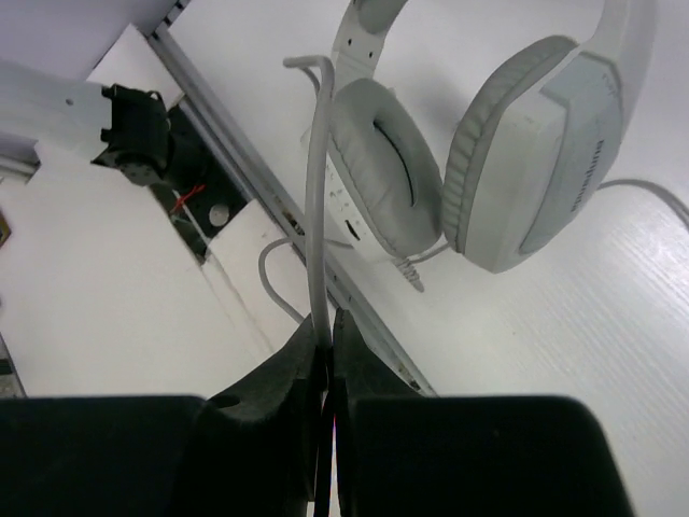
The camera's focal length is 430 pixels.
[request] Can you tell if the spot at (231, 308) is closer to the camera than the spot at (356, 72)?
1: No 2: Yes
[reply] 1
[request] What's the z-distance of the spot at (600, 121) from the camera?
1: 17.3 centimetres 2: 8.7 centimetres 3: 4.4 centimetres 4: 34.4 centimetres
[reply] 1
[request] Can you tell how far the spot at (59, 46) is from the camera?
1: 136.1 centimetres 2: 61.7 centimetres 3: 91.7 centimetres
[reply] 2
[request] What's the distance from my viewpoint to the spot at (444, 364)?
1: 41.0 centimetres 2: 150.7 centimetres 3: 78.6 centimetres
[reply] 1
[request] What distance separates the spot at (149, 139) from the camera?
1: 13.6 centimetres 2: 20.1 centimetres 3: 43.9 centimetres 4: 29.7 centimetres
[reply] 3
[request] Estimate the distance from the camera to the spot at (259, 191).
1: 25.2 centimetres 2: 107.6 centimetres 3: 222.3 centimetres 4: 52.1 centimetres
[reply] 4
